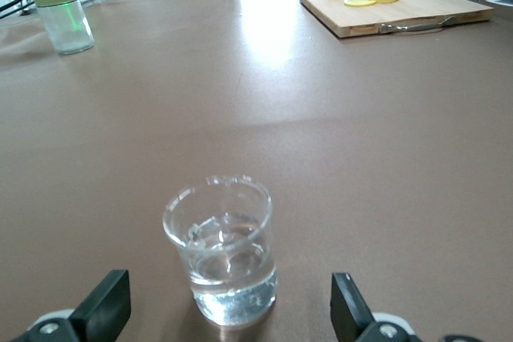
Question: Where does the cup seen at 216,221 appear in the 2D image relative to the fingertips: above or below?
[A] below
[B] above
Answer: B

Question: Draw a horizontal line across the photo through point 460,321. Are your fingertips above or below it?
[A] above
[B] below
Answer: A

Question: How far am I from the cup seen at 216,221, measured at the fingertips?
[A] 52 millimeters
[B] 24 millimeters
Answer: A

